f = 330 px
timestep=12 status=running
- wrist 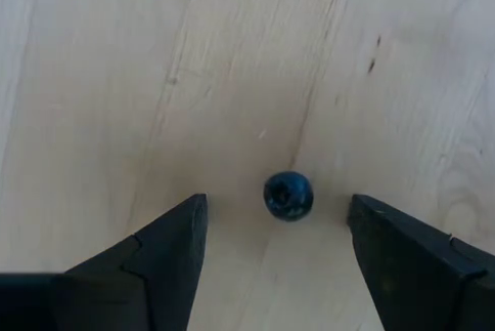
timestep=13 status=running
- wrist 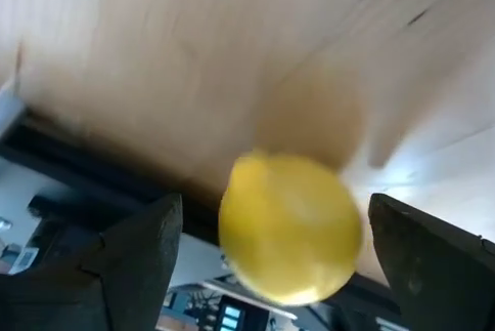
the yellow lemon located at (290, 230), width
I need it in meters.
0.045 meters
